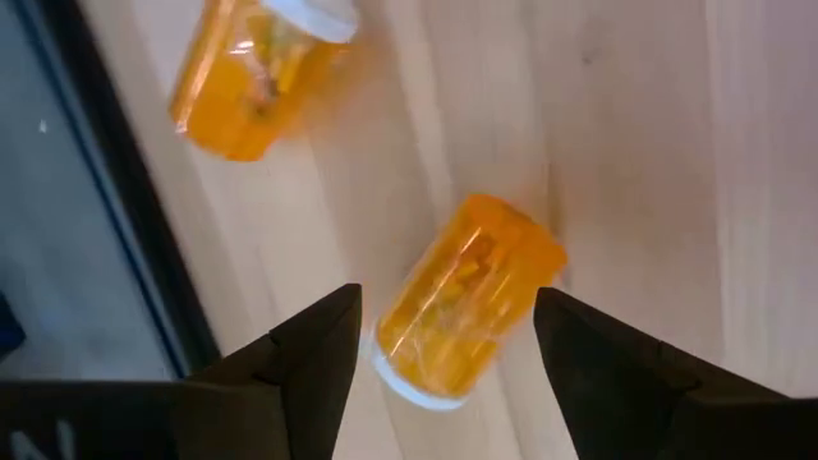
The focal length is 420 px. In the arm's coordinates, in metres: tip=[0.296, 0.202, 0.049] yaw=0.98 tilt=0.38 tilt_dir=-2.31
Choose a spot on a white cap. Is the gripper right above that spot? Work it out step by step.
White cap: at (325, 18)
Going straight down, the gripper lands at: (472, 276)
Gap right in the picture ≈ -0.048 m
Gap up in the picture ≈ 0.077 m
Picture right, in the arm's axes = (cos(yaw), sin(yaw)) = (cos(0.98), sin(0.98)) = (0.557, 0.830)
Picture up, in the arm's axes = (-sin(yaw), cos(yaw)) = (-0.830, 0.557)
Move = gap right × picture right + gap up × picture up = -0.048 × (0.557, 0.830) + 0.077 × (-0.830, 0.557) = (-0.091, 0.003) m
Target = tip + move = (0.296, 0.202) + (-0.091, 0.003) = (0.205, 0.205) m
Distance to move = √((-0.091)² + 0.003²) = 0.091 m
Lined up (within 0.02 m)? 0.091 ≥ 0.02, so no
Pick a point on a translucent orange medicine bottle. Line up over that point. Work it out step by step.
Translucent orange medicine bottle: at (269, 46)
Going straight down, the gripper lands at: (472, 276)
Gap right in the picture ≈ -0.063 m
Gap up in the picture ≈ 0.069 m
Picture right, in the arm's axes = (cos(yaw), sin(yaw)) = (cos(0.98), sin(0.98)) = (0.557, 0.830)
Picture up, in the arm's axes = (-sin(yaw), cos(yaw)) = (-0.830, 0.557)
Move = gap right × picture right + gap up × picture up = -0.063 × (0.557, 0.830) + 0.069 × (-0.830, 0.557) = (-0.092, -0.014) m
Target = tip + move = (0.296, 0.202) + (-0.092, -0.014) = (0.204, 0.188) m
Distance to move = √((-0.092)² + (-0.014)²) = 0.093 m
Lined up before the move (within 0.02 m)? 0.093 ≥ 0.02, so no
